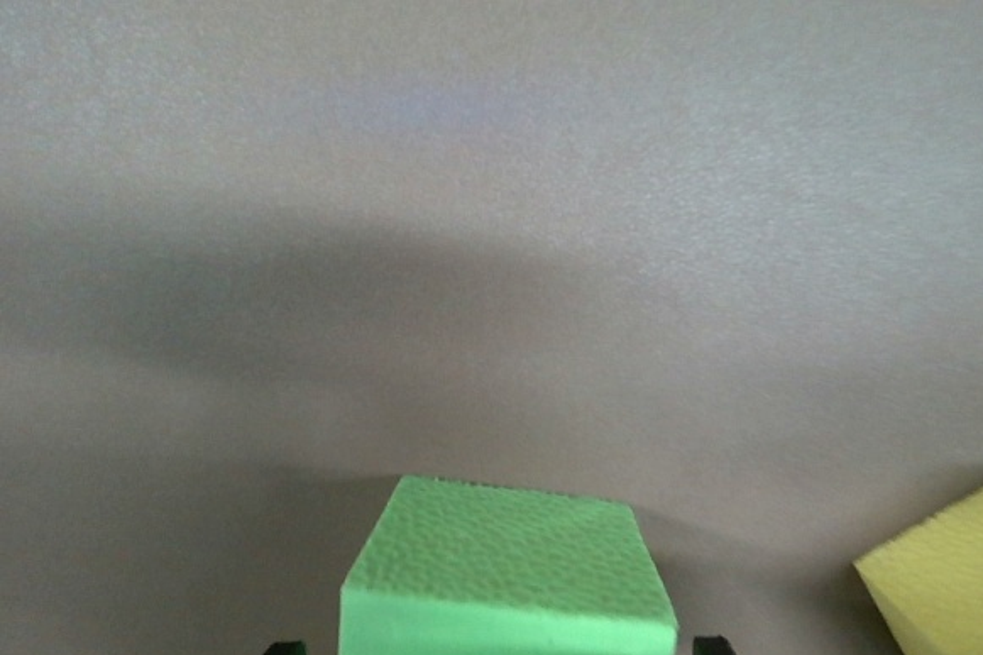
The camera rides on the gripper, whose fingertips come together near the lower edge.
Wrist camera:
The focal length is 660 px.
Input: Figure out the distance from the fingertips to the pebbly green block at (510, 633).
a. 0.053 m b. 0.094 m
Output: a.
